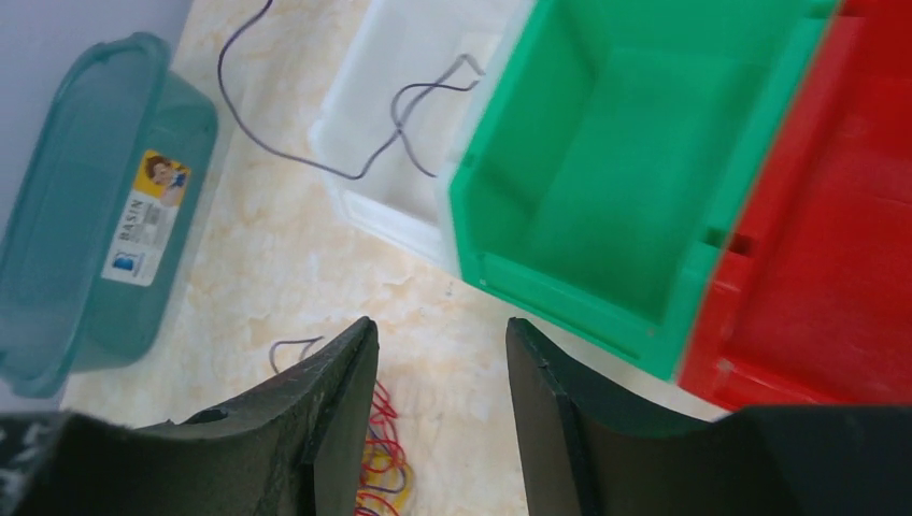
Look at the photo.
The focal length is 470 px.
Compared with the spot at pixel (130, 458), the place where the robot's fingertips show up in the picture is higher.
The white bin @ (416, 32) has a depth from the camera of 31 cm.
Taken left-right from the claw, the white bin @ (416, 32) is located 2 cm to the left.
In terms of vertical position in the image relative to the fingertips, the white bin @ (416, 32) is further up.
